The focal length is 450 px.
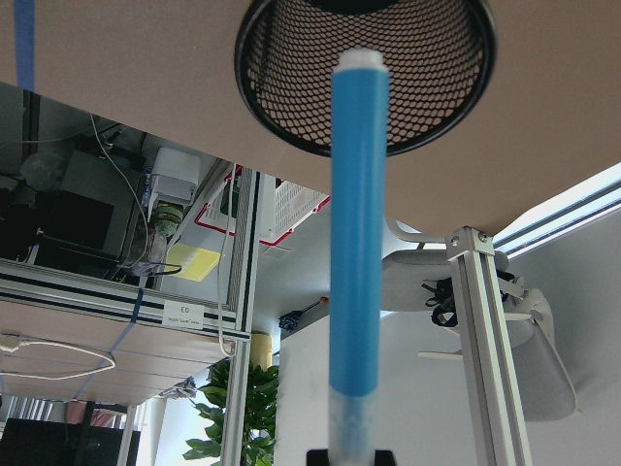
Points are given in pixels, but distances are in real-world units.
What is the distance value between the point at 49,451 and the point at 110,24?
202.0 centimetres

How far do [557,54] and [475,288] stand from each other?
22.1cm

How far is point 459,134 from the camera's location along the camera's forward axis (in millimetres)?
336

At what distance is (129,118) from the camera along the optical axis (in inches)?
12.95

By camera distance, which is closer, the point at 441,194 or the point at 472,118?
the point at 472,118

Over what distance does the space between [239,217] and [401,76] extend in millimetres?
951

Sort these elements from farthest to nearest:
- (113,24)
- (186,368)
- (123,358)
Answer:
(186,368)
(123,358)
(113,24)

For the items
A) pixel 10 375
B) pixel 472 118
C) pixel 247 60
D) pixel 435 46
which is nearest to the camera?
pixel 247 60

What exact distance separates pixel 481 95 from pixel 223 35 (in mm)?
164

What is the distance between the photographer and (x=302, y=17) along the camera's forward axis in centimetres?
24.1

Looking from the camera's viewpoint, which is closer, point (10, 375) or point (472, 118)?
point (472, 118)

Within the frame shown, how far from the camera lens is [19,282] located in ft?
2.585

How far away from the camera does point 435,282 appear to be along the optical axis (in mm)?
1636

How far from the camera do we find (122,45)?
10.74 inches

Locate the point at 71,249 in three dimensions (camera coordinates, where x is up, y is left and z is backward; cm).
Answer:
(-5.0, 68.1, -127.2)

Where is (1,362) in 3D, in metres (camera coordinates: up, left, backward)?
(-0.348, 0.820, -1.181)

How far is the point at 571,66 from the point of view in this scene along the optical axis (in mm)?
280

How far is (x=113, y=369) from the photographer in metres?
1.241

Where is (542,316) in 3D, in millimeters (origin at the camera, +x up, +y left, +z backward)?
(-284, -771, -1485)

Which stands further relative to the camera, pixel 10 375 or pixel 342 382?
pixel 10 375

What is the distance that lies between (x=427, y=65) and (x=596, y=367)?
175.2 centimetres

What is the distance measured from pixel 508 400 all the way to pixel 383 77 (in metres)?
0.381

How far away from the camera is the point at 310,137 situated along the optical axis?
0.671 feet
